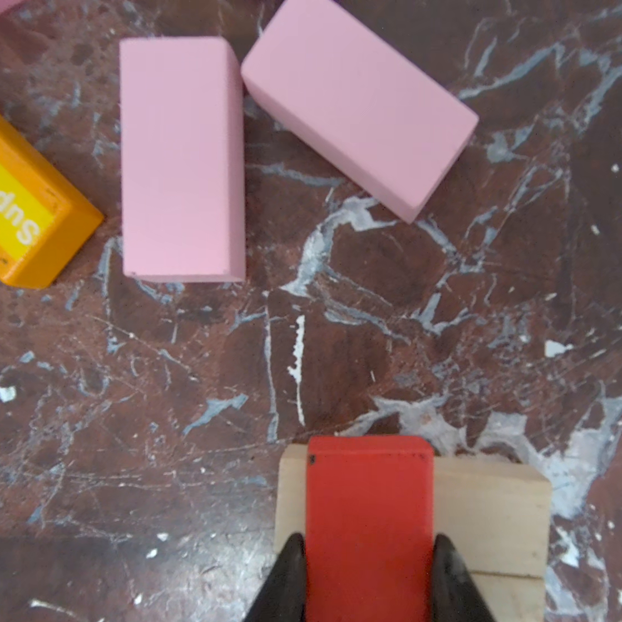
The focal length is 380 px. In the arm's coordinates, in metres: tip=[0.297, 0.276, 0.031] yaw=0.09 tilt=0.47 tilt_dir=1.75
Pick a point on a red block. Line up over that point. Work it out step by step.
Red block: at (368, 491)
Going straight down, the gripper lands at: (360, 551)
Error right in the picture ≈ 0.003 m
Error up in the picture ≈ 0.018 m
Picture right, in the arm's axes = (cos(yaw), sin(yaw)) = (cos(0.09), sin(0.09)) = (0.996, 0.090)
Picture up, in the arm's axes = (-sin(yaw), cos(yaw)) = (-0.090, 0.996)
Move = error right * picture right + error up * picture up = 0.003 * (0.996, 0.090) + 0.018 * (-0.090, 0.996) = (0.001, 0.018) m
Target = tip + move = (0.297, 0.276) + (0.001, 0.018) = (0.298, 0.294) m
Length of the move = sqrt(0.001^2 + 0.018^2) = 0.018 m
Lined up already (within 0.02 m)? 0.018 < 0.02, so yes
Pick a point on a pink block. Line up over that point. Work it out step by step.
Pink block: at (183, 159)
Going straight down, the gripper lands at: (360, 551)
Error right in the picture ≈ -0.048 m
Error up in the picture ≈ 0.096 m
Picture right, in the arm's axes = (cos(yaw), sin(yaw)) = (cos(0.09), sin(0.09)) = (0.996, 0.090)
Picture up, in the arm's axes = (-sin(yaw), cos(yaw)) = (-0.090, 0.996)
Move = error right * picture right + error up * picture up = -0.048 * (0.996, 0.090) + 0.096 * (-0.090, 0.996) = (-0.056, 0.091) m
Target = tip + move = (0.297, 0.276) + (-0.056, 0.091) = (0.241, 0.367) m
Length of the move = sqrt((-0.056)^2 + 0.091^2) = 0.107 m
Lined up already (within 0.02 m)? 0.107 >= 0.02, so no
